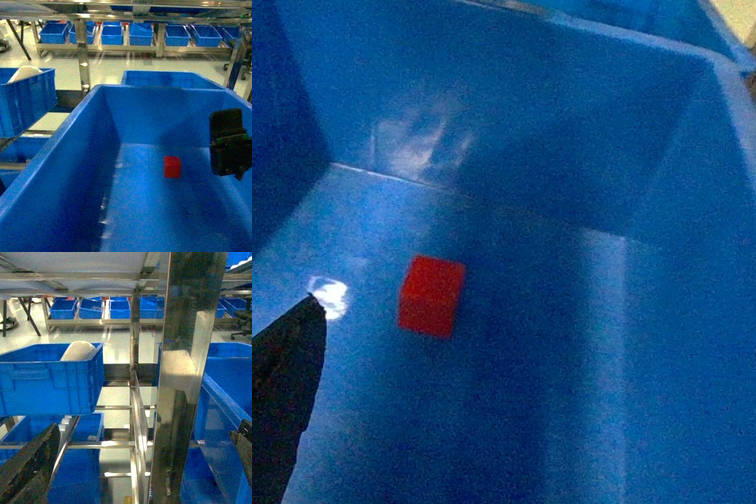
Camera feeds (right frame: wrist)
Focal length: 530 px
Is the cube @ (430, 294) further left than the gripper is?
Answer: Yes
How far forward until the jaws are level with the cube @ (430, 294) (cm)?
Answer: 17.7
